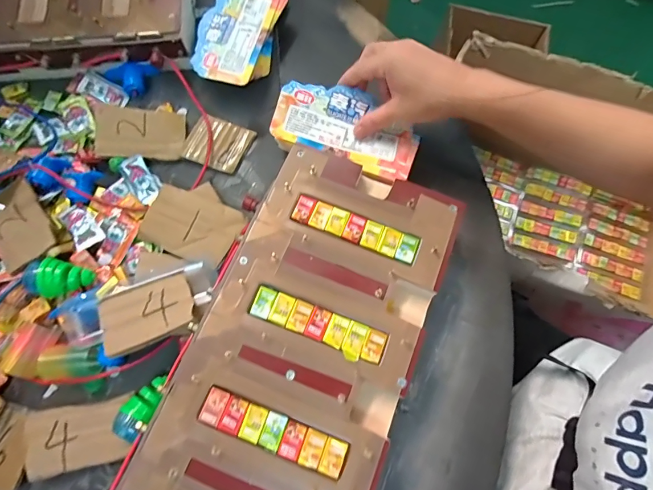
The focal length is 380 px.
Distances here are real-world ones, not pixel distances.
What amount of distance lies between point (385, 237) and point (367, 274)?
0.130ft

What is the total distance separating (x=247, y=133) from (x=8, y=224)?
0.860 ft

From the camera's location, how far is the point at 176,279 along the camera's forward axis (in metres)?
0.373

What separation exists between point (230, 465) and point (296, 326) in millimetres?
116

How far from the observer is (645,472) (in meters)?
0.222

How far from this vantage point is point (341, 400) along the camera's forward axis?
310mm

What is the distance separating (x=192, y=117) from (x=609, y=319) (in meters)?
0.680

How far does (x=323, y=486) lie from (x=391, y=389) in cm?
8.8

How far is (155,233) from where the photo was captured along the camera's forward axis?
1.297ft

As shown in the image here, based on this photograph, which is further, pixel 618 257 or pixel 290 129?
pixel 618 257

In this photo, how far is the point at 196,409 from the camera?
30.8 centimetres

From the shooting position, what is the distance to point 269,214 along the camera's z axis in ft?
1.191

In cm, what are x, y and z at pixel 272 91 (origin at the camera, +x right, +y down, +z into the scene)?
(-6.7, -18.9, 47.4)

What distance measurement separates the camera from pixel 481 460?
0.365m

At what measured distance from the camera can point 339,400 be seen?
31.0cm

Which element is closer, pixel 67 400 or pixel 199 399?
pixel 199 399

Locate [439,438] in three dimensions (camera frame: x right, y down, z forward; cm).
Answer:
(10.5, 18.1, 36.0)

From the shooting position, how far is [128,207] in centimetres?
41.1

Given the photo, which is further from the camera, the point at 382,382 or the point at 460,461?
the point at 460,461

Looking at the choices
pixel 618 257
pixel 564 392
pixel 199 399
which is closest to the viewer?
pixel 199 399

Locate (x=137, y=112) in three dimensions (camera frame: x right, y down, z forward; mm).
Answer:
(-218, -152, 442)

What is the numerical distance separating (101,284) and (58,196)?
0.392ft

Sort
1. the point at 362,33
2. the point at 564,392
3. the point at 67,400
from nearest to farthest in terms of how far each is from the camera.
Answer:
the point at 67,400 < the point at 564,392 < the point at 362,33
